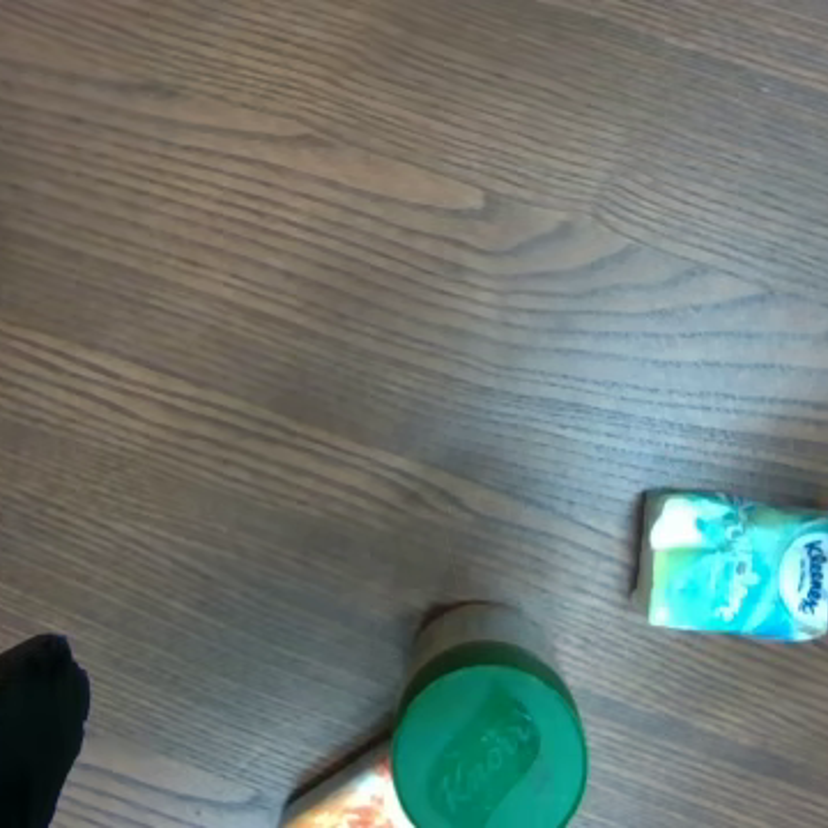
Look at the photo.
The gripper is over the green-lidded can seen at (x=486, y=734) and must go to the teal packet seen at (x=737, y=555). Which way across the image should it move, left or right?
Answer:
Right.
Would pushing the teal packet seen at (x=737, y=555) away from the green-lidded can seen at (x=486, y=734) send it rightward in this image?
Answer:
Yes.
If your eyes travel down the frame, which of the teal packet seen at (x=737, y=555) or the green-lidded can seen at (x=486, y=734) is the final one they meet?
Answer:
The green-lidded can.
